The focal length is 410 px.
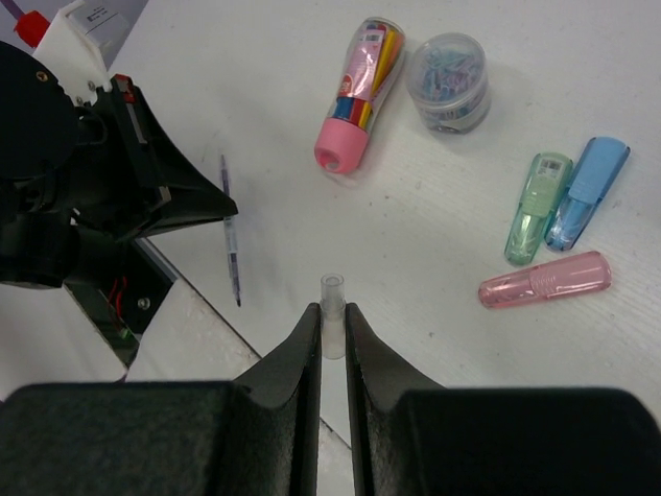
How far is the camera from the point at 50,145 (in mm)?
181

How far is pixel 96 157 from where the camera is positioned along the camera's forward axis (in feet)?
0.842

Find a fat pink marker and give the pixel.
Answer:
(355, 101)

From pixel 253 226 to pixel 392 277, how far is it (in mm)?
158

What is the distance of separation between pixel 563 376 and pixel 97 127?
35.0cm

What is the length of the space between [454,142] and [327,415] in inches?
9.94

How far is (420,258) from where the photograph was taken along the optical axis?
33.6 centimetres

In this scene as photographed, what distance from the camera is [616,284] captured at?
0.889 feet

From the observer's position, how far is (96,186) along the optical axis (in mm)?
260

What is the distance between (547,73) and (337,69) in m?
0.193

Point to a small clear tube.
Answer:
(331, 293)

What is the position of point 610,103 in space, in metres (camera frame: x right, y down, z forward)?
(0.205, -0.105, 0.295)

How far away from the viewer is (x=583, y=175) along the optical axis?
0.282 meters

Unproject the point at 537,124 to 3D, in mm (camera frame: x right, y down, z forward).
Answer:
(161, -96, 315)

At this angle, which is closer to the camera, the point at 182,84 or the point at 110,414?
the point at 110,414

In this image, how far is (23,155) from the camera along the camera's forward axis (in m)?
0.172

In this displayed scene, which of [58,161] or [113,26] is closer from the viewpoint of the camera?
[58,161]

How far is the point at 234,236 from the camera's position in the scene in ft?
1.401

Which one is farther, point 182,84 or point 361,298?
point 182,84
